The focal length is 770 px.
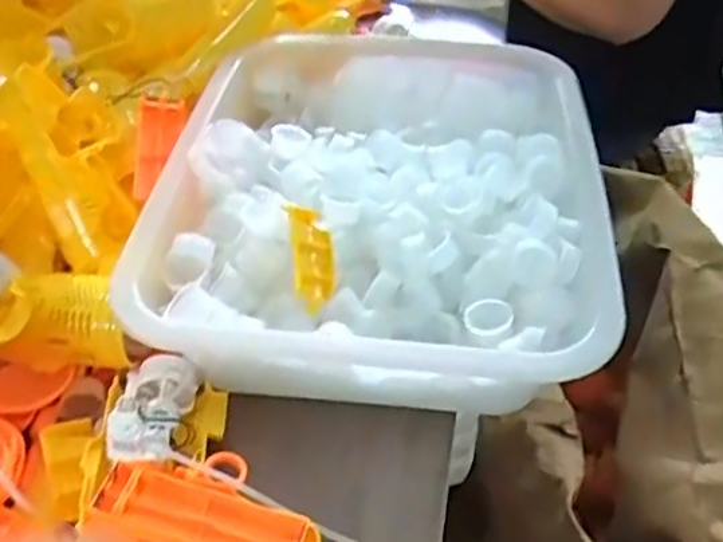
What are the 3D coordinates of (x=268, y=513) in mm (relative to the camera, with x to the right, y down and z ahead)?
(-50, 131, 415)

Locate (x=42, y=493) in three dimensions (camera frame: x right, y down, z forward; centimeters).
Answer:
(-17.7, 12.3, 42.5)

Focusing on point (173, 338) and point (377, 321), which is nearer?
point (173, 338)

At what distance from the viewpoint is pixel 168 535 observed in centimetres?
40.2

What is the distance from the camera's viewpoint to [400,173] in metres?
0.567

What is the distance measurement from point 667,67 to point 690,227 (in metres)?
0.335

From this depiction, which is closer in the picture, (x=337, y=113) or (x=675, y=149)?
(x=337, y=113)

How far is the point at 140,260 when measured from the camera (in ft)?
1.535

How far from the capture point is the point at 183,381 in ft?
1.511

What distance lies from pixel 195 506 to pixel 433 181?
285 mm

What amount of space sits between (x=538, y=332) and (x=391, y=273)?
106mm

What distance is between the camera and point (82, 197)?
520mm

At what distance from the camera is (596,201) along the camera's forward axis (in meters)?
0.503

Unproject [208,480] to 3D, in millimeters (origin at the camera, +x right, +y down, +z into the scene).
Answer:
(-84, 115, 420)

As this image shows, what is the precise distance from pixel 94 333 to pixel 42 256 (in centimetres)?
9.1

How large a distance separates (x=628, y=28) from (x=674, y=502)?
55.9 cm

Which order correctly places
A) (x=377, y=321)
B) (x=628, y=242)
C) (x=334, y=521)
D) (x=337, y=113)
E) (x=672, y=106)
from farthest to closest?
1. (x=672, y=106)
2. (x=628, y=242)
3. (x=337, y=113)
4. (x=377, y=321)
5. (x=334, y=521)

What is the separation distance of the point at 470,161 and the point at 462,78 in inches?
4.55

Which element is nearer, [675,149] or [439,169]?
[439,169]

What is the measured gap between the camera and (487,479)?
68.1cm

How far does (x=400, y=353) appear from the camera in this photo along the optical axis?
1.417 ft

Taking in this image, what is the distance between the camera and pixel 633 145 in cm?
111.9

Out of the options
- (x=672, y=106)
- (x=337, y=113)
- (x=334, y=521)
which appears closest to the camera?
(x=334, y=521)
